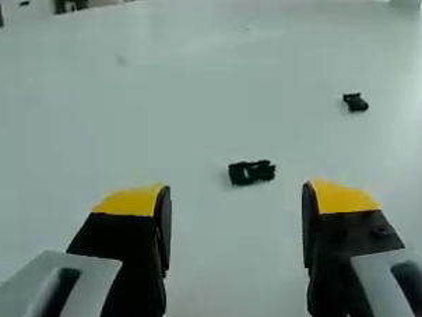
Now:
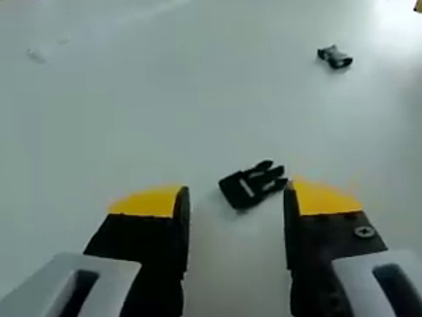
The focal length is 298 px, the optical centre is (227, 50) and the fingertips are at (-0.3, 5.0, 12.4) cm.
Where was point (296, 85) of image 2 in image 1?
[315, 121]
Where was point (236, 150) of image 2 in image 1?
[250, 150]
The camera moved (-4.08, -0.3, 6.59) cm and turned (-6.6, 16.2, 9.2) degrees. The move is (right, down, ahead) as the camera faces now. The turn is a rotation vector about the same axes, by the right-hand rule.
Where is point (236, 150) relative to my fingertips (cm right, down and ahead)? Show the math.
Same point in image 1: (250, 150)
Lens distortion: small
Corrected for the turn = (250, 150) rotated by (6.6, -16.2, -9.2) degrees = (179, 116)
Shift in x = 179 - 236 = -57 px
Pixels from centre = 179 - 227 = -48 px
Depth = (focal length * move right - pixels from centre * move ahead) / shift = (298 * (-4.08) - (-48) * 6.59) / (-57) = (-1215.84 - (-316.32)) / (-57) = -899.52 / (-57) = 15.8 cm
Right of the camera ~ 0.5 cm
Down from the camera ~ 5.5 cm
From the fingertips = (right, down, depth) - fingertips = (0.5, 5.5, 15.8) - (-0.3, 5.0, 12.4) = (0.8, 0.5, 3.4) cm
Between the fingers? no
